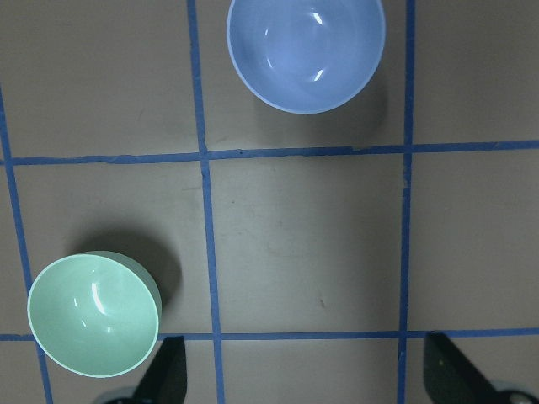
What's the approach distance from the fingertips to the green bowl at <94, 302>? The gripper's remaining advance to be level with the green bowl at <94, 302> is 32.8 centimeters.
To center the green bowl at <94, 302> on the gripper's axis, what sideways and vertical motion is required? The alignment correction needed for the green bowl at <94, 302> in the gripper frame is 24.2 centimeters left and 10.7 centimeters down.
